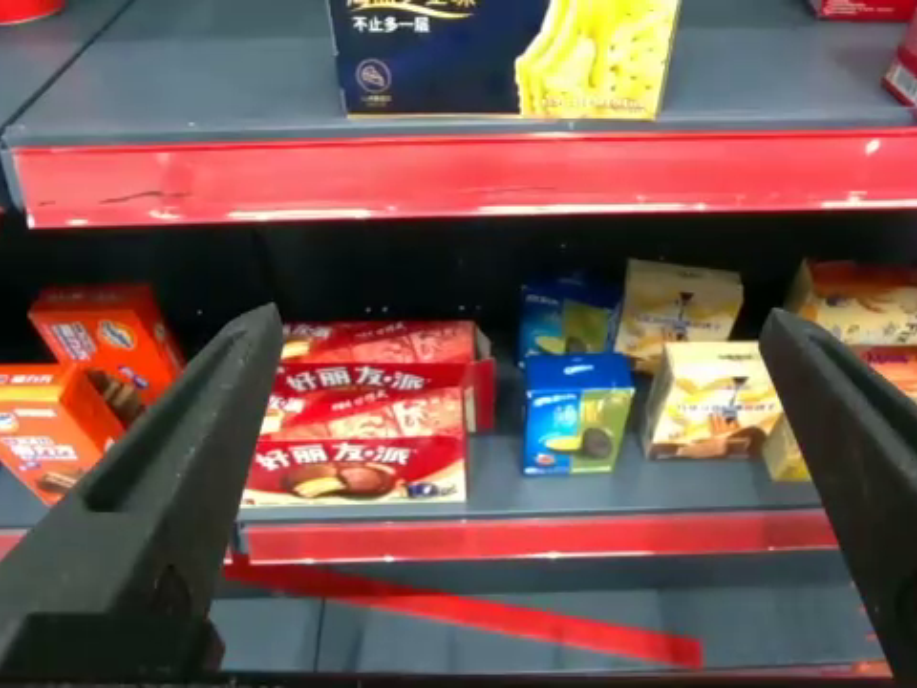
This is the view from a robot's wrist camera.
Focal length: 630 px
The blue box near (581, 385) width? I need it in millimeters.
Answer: around 95 millimeters
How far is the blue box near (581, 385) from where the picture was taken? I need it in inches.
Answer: around 22.5 inches
